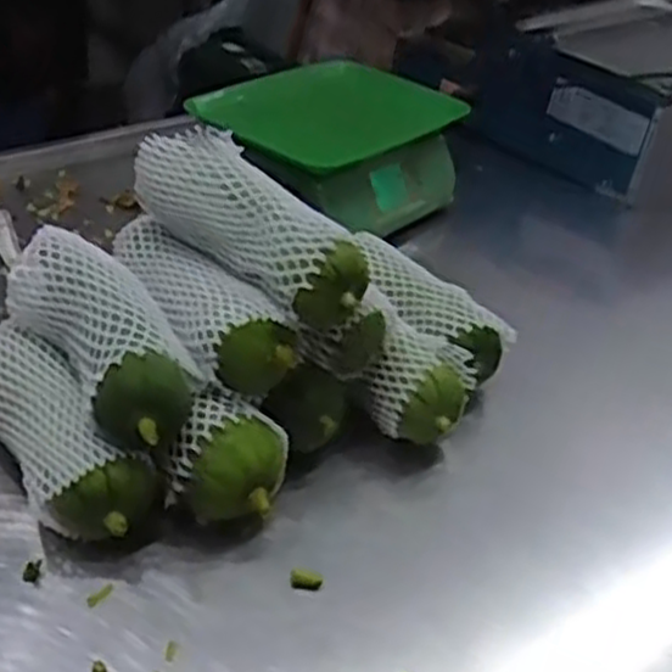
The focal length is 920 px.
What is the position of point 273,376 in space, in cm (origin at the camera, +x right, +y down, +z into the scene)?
(-4.4, 2.9, 64.9)

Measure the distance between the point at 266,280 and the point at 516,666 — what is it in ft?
0.983

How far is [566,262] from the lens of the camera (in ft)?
4.020

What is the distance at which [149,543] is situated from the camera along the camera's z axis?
24.44 inches

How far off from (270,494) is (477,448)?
20.3 cm

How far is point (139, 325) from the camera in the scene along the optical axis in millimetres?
612

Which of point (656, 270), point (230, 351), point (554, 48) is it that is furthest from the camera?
point (656, 270)

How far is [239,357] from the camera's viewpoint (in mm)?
629

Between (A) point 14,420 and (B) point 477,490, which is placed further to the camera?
(B) point 477,490

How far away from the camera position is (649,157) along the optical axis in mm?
1076

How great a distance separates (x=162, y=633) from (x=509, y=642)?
222 mm

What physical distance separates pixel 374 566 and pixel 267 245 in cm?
23.4

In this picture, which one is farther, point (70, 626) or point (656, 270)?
point (656, 270)

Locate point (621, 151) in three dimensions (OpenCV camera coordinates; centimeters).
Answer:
(34.1, -22.0, 109.1)

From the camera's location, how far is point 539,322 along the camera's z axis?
132.7 centimetres

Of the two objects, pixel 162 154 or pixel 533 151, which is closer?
pixel 162 154

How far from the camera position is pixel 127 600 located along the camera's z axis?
585mm

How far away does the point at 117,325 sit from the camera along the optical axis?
613 mm

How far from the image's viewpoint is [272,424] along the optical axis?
644mm

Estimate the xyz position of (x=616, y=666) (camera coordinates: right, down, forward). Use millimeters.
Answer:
(179, 210, 593)

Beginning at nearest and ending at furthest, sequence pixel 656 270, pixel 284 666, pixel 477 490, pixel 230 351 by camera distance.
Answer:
pixel 284 666, pixel 230 351, pixel 477 490, pixel 656 270

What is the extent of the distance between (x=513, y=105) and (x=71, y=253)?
691 mm

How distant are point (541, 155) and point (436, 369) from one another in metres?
0.567
